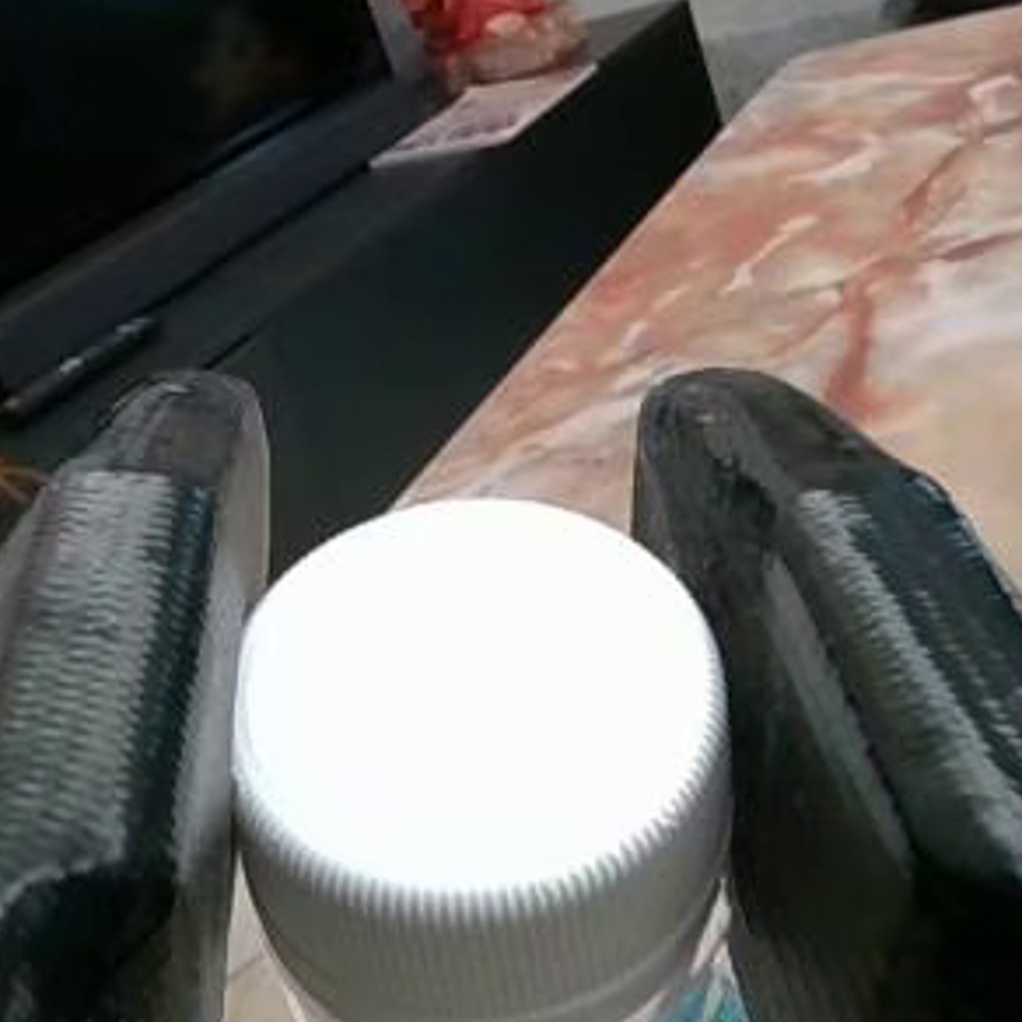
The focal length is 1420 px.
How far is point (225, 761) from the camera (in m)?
0.072
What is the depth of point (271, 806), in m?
0.073
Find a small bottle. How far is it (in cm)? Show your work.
Pixel: (484, 705)
Endpoints: (248, 871), (727, 814)
Size in the image = sqrt((727 - 248)^2 + (871 - 814)^2) = 482 px
Real size ≈ 2.5 cm
Depth = focal length * real size / size in the image = 1420 * 2.5 / 482 = 7.4 cm
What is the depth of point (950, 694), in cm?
6.1
